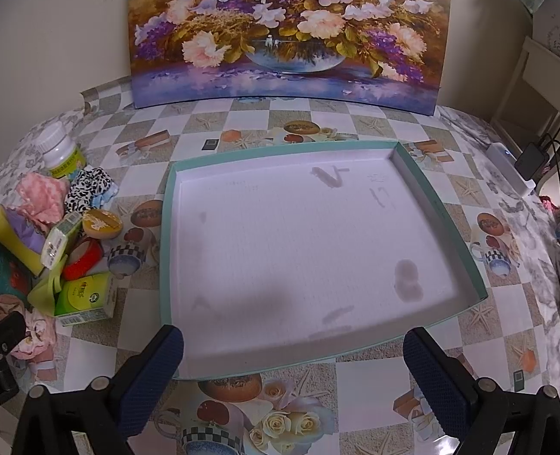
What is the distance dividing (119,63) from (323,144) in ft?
1.783

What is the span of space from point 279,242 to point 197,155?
0.181 m

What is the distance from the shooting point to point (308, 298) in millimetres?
226

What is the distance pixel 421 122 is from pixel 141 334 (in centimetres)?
52.6

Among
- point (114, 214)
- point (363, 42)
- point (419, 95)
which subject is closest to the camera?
point (114, 214)

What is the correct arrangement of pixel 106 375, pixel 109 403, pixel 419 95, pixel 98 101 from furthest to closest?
pixel 98 101
pixel 419 95
pixel 106 375
pixel 109 403

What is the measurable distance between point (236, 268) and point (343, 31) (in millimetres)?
422

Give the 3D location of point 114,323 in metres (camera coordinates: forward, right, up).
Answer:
(0.208, -0.162, -0.089)

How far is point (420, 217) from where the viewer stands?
28.1 centimetres

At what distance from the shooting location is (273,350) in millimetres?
199

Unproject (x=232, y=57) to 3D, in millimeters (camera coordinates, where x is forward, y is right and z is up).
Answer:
(390, -85, 300)

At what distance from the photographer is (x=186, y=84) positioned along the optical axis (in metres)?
0.418

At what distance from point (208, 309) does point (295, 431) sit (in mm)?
128

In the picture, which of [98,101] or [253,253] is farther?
[98,101]

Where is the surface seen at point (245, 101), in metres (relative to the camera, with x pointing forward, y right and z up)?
(0.428, -0.061, 0.223)

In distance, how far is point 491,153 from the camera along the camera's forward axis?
370mm

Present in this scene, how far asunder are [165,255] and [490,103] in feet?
2.559

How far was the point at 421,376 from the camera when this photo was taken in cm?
7.7

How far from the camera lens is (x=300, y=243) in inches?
10.18

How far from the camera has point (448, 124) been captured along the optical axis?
42.8 centimetres

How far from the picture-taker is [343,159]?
13.03 inches

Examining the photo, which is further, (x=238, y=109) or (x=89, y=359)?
(x=238, y=109)
